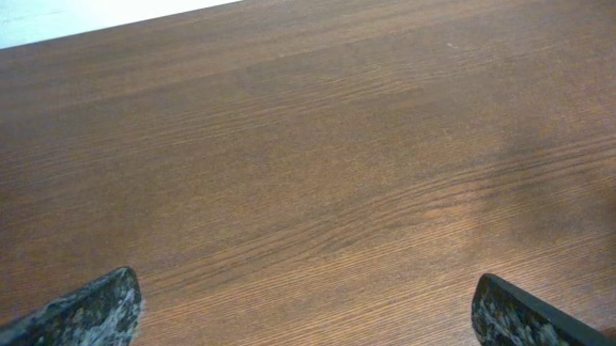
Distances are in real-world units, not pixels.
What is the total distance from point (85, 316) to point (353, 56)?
46.0cm

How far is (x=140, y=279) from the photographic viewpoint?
1.094 feet

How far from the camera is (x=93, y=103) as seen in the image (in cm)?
44.9

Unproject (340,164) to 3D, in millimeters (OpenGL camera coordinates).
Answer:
(37, 9, -390)

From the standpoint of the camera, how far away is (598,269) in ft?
1.056

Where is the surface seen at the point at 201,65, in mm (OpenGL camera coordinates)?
(-146, 148, -476)

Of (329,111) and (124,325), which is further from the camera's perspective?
(329,111)

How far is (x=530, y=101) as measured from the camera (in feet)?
1.396

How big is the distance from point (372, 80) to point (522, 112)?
187mm

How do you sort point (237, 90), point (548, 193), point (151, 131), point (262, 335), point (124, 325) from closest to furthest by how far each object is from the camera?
point (124, 325)
point (262, 335)
point (548, 193)
point (151, 131)
point (237, 90)

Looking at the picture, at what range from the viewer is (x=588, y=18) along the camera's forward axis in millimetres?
500

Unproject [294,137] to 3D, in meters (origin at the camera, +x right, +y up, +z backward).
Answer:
(-0.016, 0.042, -0.411)

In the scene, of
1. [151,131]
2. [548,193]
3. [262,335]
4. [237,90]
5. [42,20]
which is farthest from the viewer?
[42,20]

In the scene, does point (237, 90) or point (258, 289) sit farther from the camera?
point (237, 90)

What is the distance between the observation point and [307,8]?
1.744ft

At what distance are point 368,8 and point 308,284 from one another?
0.422 metres

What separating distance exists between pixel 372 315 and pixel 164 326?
0.186 m

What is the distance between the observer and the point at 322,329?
0.306 meters

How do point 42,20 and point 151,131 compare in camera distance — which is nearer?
point 151,131

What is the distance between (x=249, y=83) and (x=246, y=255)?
0.754 ft

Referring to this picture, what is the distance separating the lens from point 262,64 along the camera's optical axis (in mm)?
474

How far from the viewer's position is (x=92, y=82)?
46.7 centimetres

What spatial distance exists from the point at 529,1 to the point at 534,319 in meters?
0.618
